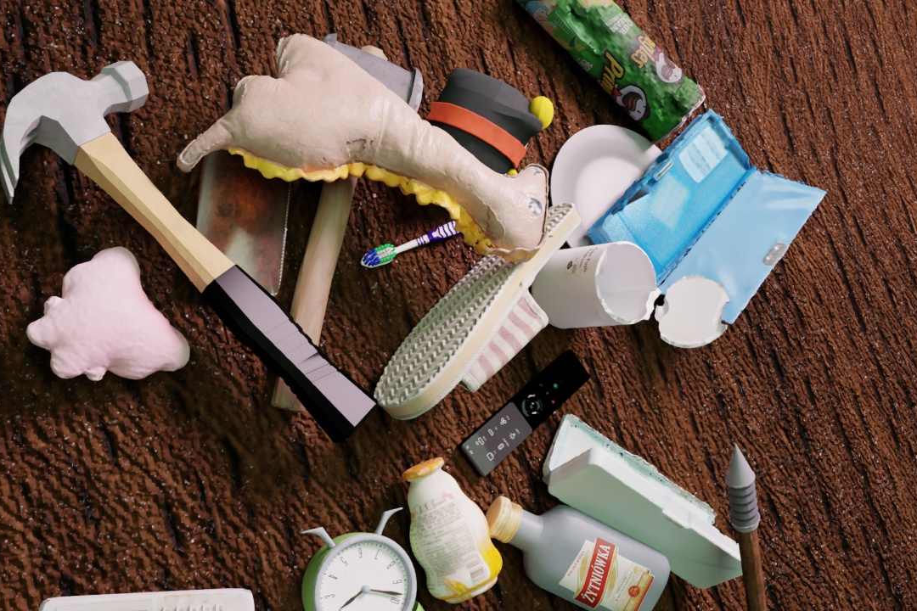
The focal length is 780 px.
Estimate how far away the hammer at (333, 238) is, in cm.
65.4
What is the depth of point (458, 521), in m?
0.591
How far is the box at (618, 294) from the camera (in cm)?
70.6
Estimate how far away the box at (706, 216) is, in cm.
81.5
